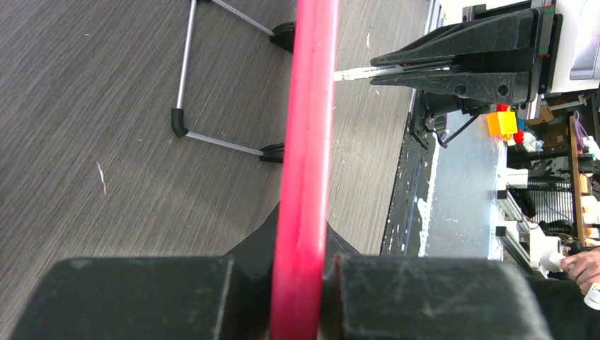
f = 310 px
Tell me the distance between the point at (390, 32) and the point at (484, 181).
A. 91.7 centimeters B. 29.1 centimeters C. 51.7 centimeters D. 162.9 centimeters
C.

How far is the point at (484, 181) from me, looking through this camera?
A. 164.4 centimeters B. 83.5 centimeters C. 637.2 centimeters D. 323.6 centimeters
B.

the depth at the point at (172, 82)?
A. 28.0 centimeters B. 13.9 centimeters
A.

